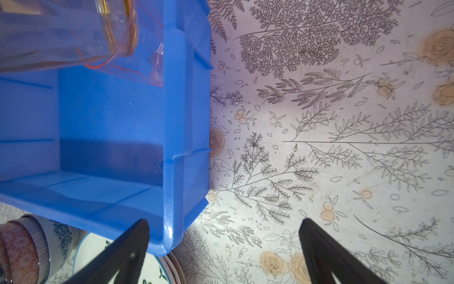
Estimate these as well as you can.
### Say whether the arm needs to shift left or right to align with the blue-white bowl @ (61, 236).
To bring the tool in line with the blue-white bowl @ (61, 236), nudge it left.

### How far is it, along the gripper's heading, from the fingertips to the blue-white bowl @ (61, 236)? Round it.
To be level with the blue-white bowl @ (61, 236), the gripper must still advance 12 cm.

